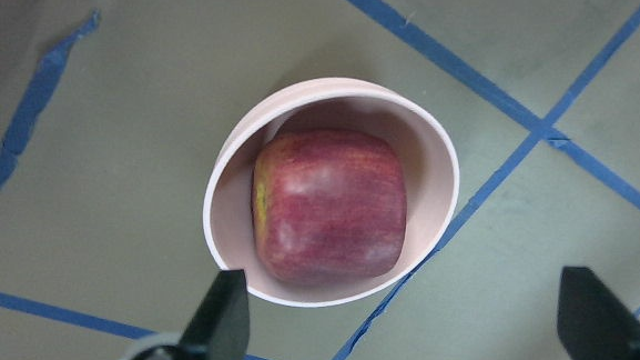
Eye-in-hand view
Question: Along the approach direction, how far is the dark-red blocky apple near (328, 196) past the fingertips (cm)? A rough figure will do. Reply in plain English.
Answer: 6 cm along the approach axis.

Question: Would the hand remain short of the small deep pink bowl near (425, 180) following a 7.9 cm forward move along its axis? Return a boolean.
Answer: True

Question: Side of the dark-red blocky apple near (328, 196) with respect to the end effector: left or right? Reply in plain English.
Answer: The dark-red blocky apple near (328, 196)? left.

Question: Need to align with the small deep pink bowl near (425, 180): what's my horizontal and vertical correction (cm)? A rough figure will do. Reply in plain English.
Answer: 2 cm to the right and 0 cm up to line up with the small deep pink bowl near (425, 180).

